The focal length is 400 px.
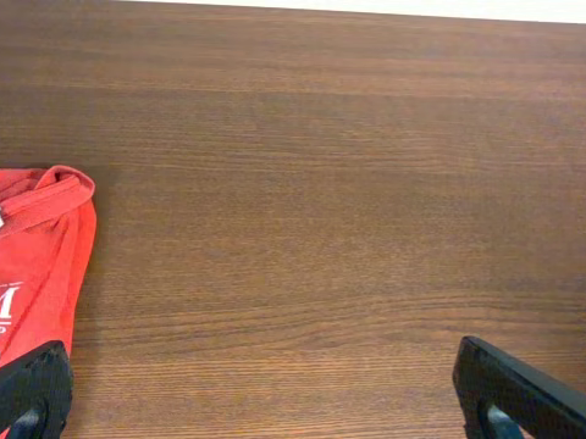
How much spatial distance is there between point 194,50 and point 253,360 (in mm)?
345

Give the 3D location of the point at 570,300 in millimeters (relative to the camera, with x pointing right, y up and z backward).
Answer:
(253, -74, -377)

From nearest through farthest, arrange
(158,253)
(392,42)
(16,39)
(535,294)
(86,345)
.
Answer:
(86,345) → (158,253) → (535,294) → (16,39) → (392,42)

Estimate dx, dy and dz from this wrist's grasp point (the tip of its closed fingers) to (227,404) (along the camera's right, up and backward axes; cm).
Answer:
(-4.1, -10.4, -19.6)

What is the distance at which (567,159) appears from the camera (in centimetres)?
45.9

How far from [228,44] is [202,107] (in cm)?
10.3

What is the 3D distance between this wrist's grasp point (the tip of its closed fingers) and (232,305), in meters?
0.24

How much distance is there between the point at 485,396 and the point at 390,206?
315 mm

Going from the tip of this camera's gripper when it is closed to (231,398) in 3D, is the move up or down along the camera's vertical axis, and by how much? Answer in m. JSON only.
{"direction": "down", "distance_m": 0.100}

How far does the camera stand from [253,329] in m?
0.32

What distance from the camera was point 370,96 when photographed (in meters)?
0.46

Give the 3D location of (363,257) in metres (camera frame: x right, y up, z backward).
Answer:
(0.063, -0.035, -0.364)

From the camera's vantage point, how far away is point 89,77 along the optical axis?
409 millimetres

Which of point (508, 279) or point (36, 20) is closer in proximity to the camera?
point (508, 279)

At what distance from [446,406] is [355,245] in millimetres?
147

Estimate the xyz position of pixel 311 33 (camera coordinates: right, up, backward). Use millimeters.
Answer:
(23, 230, -491)

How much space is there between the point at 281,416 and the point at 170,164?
24.4 centimetres

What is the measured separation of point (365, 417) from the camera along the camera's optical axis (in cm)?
30.3

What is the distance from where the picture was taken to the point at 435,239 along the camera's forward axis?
38.4 cm

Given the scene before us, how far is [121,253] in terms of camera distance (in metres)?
0.33

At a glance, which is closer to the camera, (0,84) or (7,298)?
(7,298)

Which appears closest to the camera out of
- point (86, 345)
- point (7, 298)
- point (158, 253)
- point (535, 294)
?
point (7, 298)

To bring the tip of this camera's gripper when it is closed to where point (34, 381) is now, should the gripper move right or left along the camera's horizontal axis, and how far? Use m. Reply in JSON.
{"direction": "left", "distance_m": 0.046}

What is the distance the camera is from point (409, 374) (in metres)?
0.32

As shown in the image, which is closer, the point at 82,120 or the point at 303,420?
the point at 303,420

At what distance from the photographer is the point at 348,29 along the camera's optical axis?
50.3 centimetres

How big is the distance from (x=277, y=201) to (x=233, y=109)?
119 mm
